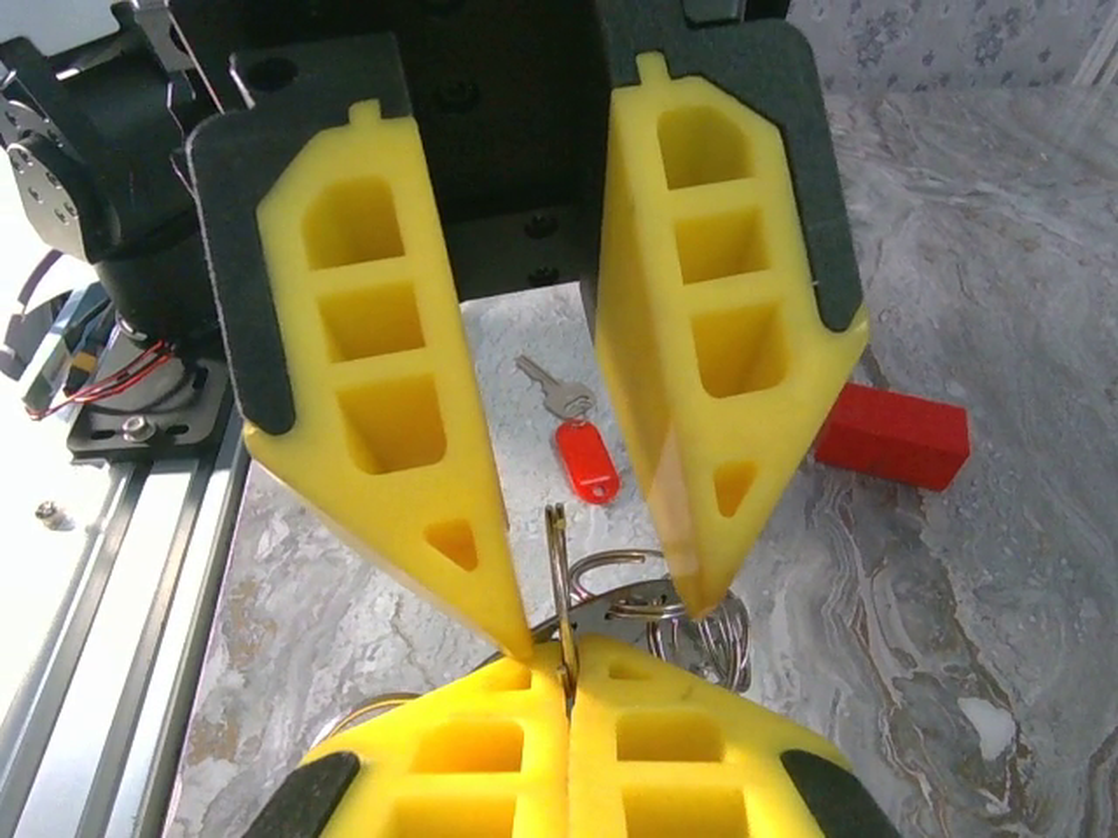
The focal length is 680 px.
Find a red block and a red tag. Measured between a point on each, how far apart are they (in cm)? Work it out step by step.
Red block: pixel (886, 435), depth ≈ 30.3 cm
Red tag: pixel (584, 454), depth ≈ 32.4 cm
Gap in the image plane ≈ 13.4 cm
Depth gap = 32.4 - 30.3 = 2.1 cm
Total distance = √(gap in the image plane² + depth gap²) = √(13.4² + 2.1²) = 13.6 cm
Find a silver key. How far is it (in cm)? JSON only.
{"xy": [568, 400], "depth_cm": 35.3}
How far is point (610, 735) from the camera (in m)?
0.068
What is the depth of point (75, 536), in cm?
29.8
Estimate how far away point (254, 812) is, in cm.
22.8
